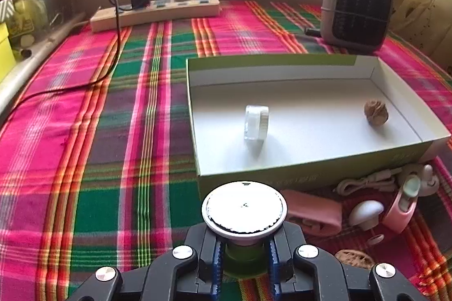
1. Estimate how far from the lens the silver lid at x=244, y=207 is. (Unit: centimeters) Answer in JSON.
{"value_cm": 9.8}
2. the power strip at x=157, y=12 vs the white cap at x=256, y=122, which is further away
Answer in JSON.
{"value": "power strip"}
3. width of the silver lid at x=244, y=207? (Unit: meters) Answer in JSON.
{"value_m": 0.033}
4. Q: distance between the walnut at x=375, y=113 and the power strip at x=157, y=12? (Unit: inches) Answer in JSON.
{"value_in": 15.7}
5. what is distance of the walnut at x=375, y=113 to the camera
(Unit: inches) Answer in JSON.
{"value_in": 8.8}
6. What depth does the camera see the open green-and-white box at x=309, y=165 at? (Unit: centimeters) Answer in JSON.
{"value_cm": 15.5}
